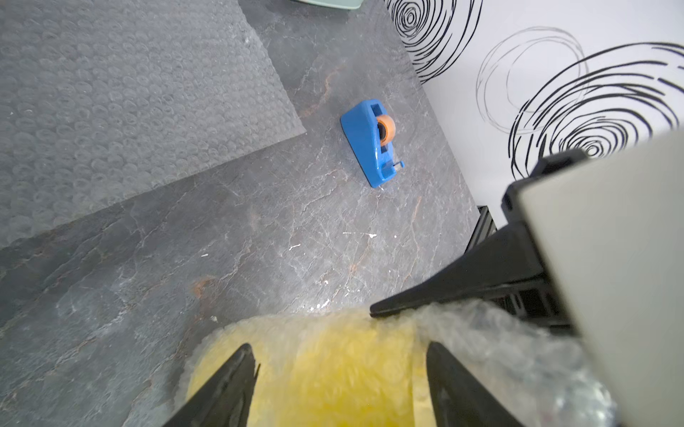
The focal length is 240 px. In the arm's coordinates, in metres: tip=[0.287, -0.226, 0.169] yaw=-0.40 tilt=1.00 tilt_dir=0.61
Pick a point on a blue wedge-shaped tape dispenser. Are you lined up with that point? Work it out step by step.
Blue wedge-shaped tape dispenser: at (370, 144)
Where the gripper would land if it went straight down: (224, 325)
Offset right in the picture ≈ 0.160 m
Offset up in the picture ≈ 0.224 m
Picture right, in the arm's axes = (cos(yaw), sin(yaw)) = (cos(-0.40), sin(-0.40)) = (0.921, -0.389)
Picture up, in the arm's axes = (-sin(yaw), cos(yaw)) = (0.389, 0.921)
Move = offset right × picture right + offset up × picture up = 0.160 × (0.921, -0.389) + 0.224 × (0.389, 0.921) = (0.234, 0.144) m
Goal = tip + move = (0.287, -0.226) + (0.234, 0.144) = (0.521, -0.082) m
Distance to move = √(0.234² + 0.144²) = 0.275 m
Lined up (within 0.02 m)? 0.275 ≥ 0.02, so no
